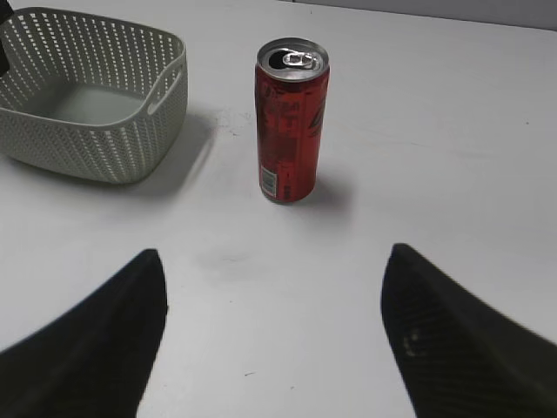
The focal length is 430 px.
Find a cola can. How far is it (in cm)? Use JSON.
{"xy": [291, 120], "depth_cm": 31.6}
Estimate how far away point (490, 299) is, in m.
0.336
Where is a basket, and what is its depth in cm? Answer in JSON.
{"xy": [91, 97], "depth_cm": 48.8}
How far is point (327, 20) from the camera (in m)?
0.608
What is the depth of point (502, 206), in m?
0.395
